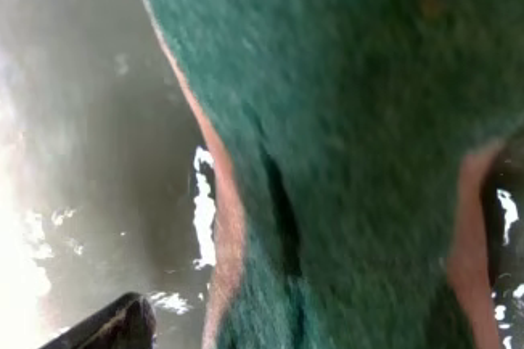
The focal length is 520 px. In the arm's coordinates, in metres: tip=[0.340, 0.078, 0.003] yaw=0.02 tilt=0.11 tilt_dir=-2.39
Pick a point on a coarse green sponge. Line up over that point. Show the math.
Coarse green sponge: pixel (360, 87)
Spot straight below the gripper: (338, 324)
Offset right in the image ≈ 0.004 m
Offset up in the image ≈ 0.048 m
Image right, in the arm's axes = (cos(yaw), sin(yaw)) = (cos(0.02), sin(0.02)) = (1.000, 0.020)
Image up, in the arm's axes = (-sin(yaw), cos(yaw)) = (-0.020, 1.000)
Move = offset right * image right + offset up * image up = 0.004 * (1.000, 0.020) + 0.048 * (-0.020, 1.000) = (0.003, 0.048) m
New position = tip + move = (0.340, 0.078) + (0.003, 0.048) = (0.343, 0.126) m
Length of the move = sqrt(0.003^2 + 0.048^2) = 0.048 m
Lined up to begin with (within 0.02 m)? 0.048 >= 0.02, so no
